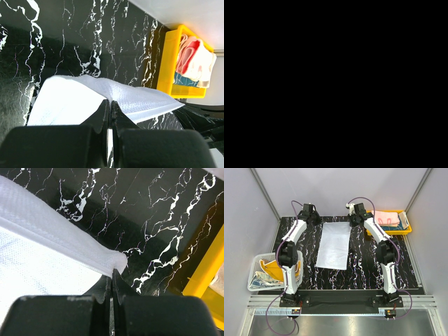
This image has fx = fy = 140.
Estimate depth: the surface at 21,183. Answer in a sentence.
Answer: Looking through the camera, the surface at 21,183 is about 0.278 m away.
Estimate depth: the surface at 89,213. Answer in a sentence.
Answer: Looking through the camera, the surface at 89,213 is about 0.279 m away.
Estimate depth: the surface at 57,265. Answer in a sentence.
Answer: Looking through the camera, the surface at 57,265 is about 0.228 m away.
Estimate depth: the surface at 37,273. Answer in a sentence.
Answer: Looking through the camera, the surface at 37,273 is about 0.234 m away.
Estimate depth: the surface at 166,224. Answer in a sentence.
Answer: Looking through the camera, the surface at 166,224 is about 0.277 m away.
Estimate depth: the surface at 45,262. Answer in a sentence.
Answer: Looking through the camera, the surface at 45,262 is about 0.228 m away.
